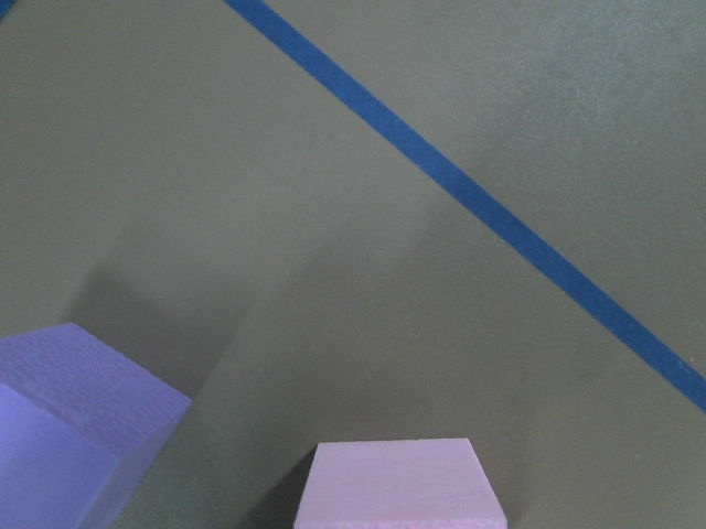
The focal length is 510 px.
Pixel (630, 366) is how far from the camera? Looks like 20.1 centimetres.
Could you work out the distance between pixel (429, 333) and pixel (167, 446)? Somewhere around 11.9 centimetres.
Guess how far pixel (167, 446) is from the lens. 21.3 centimetres or so.
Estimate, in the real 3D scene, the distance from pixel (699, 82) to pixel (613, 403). approx 13.0 centimetres
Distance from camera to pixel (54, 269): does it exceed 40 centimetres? Nope
